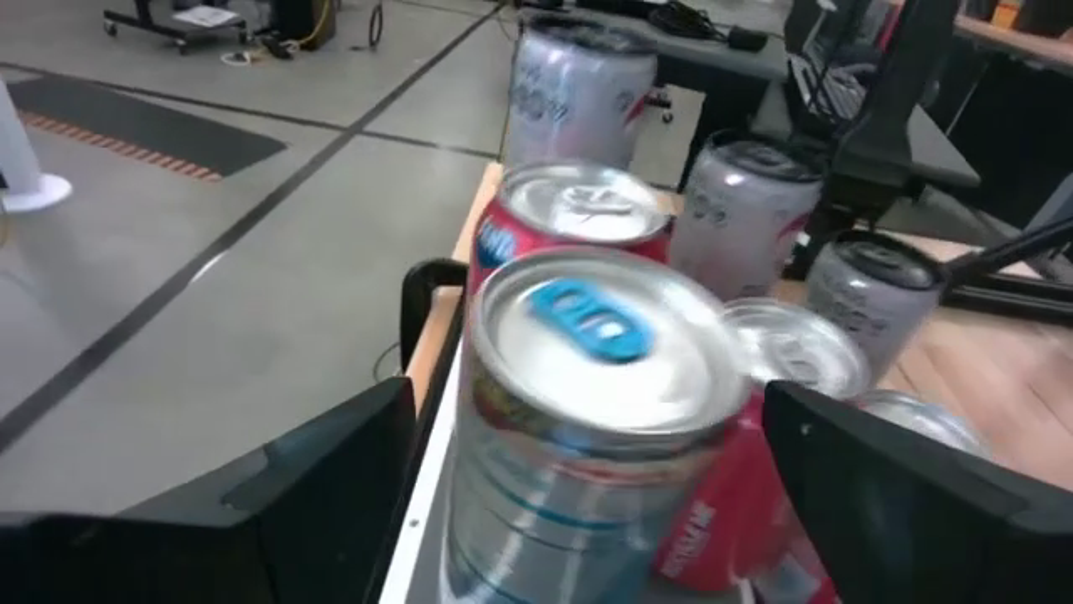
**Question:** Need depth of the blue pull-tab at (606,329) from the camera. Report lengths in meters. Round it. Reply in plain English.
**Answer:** The depth of the blue pull-tab at (606,329) is 0.10 meters.

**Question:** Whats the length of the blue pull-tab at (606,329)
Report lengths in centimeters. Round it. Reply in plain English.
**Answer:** The maximum extent of the blue pull-tab at (606,329) is roughly 2 centimeters.

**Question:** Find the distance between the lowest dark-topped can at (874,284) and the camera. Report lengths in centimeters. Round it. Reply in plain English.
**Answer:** The range from the camera to the lowest dark-topped can at (874,284) is 25 centimeters.

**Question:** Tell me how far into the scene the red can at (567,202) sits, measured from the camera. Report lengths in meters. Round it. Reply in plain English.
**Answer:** The distance between the lens and the red can at (567,202) is 0.17 meters.

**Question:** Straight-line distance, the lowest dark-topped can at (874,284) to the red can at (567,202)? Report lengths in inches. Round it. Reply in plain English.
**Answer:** The estimated distance from the red can at (567,202) to the lowest dark-topped can at (874,284) is 7 inches.

